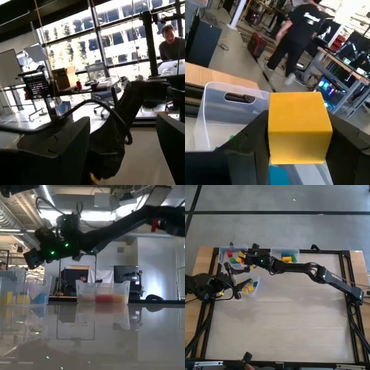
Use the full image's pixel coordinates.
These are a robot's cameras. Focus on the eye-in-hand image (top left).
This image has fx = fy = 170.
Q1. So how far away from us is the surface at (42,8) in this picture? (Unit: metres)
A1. About 3.800 metres.

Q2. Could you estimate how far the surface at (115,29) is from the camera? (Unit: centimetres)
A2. Maybe 345.3 centimetres.

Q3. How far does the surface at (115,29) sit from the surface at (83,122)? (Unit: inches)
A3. Close to 143.6 inches.

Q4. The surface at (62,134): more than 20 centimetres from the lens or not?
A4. No

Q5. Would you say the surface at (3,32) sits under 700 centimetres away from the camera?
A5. Yes

